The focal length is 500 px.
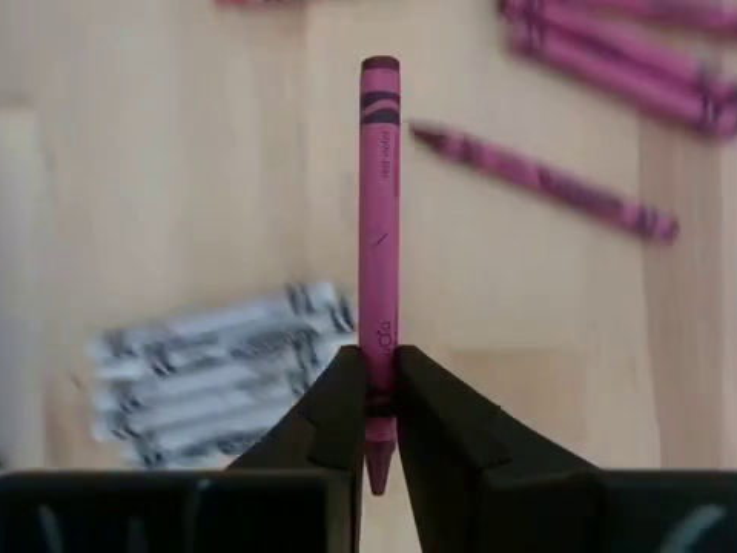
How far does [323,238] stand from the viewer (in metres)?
0.165

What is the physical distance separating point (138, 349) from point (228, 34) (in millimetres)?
108

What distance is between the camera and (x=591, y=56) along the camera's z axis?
0.531ft

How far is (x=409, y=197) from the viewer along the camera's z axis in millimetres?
166

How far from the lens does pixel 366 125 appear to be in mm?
96

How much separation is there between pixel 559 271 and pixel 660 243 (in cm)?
3.5

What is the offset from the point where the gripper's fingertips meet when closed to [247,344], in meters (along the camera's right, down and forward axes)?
(-0.043, 0.003, 0.049)

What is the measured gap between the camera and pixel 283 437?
65 millimetres

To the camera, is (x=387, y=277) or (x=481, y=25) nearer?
(x=387, y=277)

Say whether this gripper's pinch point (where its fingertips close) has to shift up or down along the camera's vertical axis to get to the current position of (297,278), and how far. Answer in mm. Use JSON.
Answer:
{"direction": "up", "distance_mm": 18}

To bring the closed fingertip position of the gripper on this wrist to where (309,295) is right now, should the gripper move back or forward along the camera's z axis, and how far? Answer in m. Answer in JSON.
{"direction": "forward", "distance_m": 0.050}

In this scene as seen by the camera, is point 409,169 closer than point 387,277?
No

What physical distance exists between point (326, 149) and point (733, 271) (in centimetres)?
14.1

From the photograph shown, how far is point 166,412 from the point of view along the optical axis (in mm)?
157

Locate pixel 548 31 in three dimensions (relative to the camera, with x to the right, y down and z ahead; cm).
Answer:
(5.7, -7.8, 16.1)

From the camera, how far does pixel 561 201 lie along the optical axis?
0.168 metres

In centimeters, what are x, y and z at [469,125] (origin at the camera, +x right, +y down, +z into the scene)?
(3.3, -5.0, 16.7)

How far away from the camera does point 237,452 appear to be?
0.158m

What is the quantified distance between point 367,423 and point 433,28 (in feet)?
0.434

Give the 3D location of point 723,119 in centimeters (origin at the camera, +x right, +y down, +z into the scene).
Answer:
(11.3, -5.0, 16.4)

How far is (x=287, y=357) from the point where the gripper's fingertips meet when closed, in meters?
0.058

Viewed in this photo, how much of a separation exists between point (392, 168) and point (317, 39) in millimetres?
92

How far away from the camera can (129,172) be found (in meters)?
0.162

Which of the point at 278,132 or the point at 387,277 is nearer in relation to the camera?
the point at 387,277

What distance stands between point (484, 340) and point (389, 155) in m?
0.092
